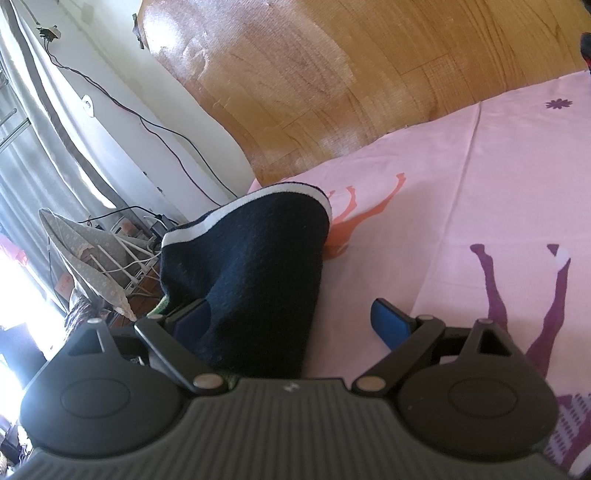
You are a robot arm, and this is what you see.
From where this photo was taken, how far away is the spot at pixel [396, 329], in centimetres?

11.0 centimetres

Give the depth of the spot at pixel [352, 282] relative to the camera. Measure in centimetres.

21.6 centimetres

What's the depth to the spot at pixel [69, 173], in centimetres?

75.8 centimetres

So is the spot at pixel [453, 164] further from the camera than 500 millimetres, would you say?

No

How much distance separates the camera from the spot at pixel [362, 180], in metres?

0.345 metres

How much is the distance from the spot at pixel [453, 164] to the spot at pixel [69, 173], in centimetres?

116.5 centimetres

